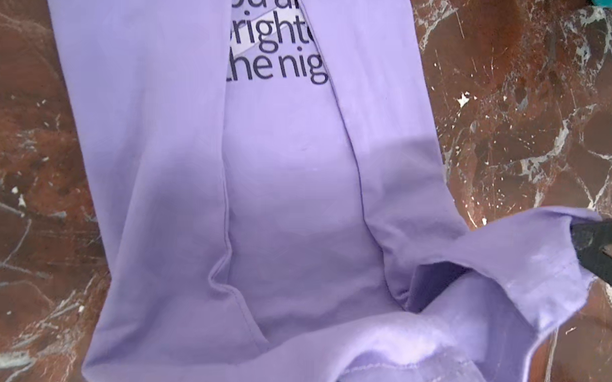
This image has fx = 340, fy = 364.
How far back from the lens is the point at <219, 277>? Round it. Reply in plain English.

The depth is 8 inches.

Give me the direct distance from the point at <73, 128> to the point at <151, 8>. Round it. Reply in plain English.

Approximately 3 inches.

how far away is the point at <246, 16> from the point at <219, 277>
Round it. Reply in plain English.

It's about 6 inches.

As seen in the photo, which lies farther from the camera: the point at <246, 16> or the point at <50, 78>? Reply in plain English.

The point at <246, 16> is the farther one.

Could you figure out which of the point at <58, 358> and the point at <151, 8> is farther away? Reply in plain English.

I'd go with the point at <151, 8>.

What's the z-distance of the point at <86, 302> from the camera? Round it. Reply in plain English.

Roughly 7 inches.

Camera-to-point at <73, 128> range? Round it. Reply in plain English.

It's roughly 7 inches from the lens.

